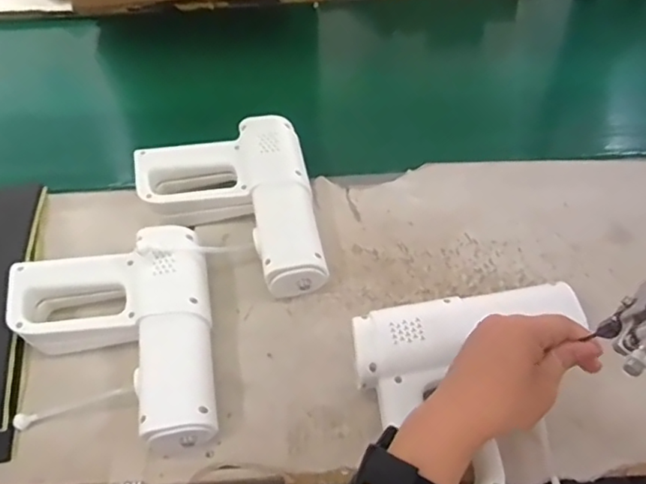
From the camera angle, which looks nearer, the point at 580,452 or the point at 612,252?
the point at 580,452

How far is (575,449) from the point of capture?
490 mm

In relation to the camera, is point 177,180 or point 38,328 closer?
point 38,328

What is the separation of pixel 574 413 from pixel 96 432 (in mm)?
439

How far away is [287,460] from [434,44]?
95.6cm

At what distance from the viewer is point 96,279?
22.43 inches

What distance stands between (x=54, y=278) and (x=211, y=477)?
247mm

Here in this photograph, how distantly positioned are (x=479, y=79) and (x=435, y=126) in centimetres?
14.4

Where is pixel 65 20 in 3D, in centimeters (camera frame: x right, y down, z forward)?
(-42.9, -37.0, 96.4)

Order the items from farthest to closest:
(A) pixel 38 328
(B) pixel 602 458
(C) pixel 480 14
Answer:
(C) pixel 480 14 > (A) pixel 38 328 > (B) pixel 602 458

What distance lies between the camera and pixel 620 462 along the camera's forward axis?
0.484 m

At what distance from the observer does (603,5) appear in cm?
105.9

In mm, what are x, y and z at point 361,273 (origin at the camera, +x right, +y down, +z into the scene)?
(41, 34, 605)

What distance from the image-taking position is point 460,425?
0.360 m

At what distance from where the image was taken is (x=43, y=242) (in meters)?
0.661

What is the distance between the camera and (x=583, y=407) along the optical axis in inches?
19.67

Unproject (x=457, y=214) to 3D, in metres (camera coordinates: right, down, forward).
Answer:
(0.152, -0.031, 0.638)

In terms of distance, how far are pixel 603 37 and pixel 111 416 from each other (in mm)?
1122

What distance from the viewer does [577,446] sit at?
49.0 cm

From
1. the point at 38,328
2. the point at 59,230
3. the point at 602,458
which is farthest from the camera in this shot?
the point at 59,230

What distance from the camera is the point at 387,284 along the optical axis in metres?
0.594

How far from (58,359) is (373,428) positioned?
0.319 m

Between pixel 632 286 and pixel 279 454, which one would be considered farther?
pixel 632 286
